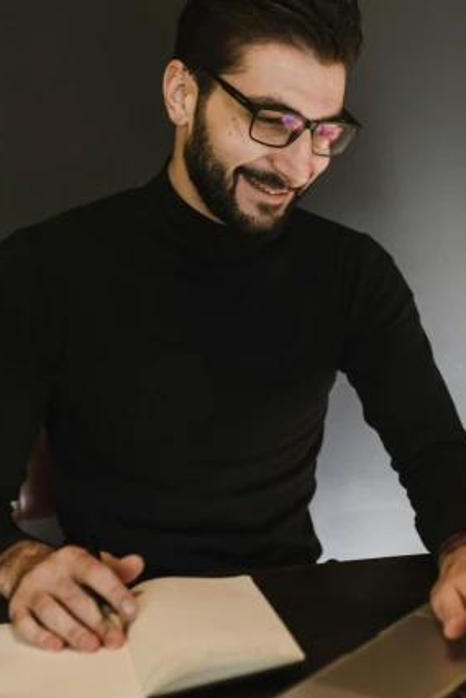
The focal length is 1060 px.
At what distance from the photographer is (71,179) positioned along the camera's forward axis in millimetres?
1981

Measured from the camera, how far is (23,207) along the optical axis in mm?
1979

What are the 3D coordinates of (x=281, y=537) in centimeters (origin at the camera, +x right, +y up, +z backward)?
(7, -28, -156)

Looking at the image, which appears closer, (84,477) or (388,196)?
(84,477)

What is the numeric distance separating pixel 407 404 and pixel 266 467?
0.73ft

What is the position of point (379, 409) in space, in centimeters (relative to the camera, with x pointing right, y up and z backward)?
(22, -9, -156)

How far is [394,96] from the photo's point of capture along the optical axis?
203 cm

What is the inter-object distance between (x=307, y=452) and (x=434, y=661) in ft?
2.27

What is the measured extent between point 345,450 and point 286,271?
65cm

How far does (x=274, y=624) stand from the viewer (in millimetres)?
1005

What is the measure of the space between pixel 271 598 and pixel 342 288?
624mm

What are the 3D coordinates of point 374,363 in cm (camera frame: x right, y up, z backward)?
(21, -2, -159)

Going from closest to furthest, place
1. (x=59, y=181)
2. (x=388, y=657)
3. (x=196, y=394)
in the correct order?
1. (x=388, y=657)
2. (x=196, y=394)
3. (x=59, y=181)

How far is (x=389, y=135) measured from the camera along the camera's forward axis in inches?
80.7

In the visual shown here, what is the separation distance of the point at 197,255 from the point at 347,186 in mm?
617

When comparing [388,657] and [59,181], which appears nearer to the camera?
[388,657]

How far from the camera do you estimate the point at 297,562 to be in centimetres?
159

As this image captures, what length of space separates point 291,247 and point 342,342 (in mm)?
165

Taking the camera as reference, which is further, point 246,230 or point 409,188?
point 409,188

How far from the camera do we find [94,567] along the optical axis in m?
1.03

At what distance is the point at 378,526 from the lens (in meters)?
2.17

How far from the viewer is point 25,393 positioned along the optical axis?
143 centimetres

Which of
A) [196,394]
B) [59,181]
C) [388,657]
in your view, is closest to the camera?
[388,657]
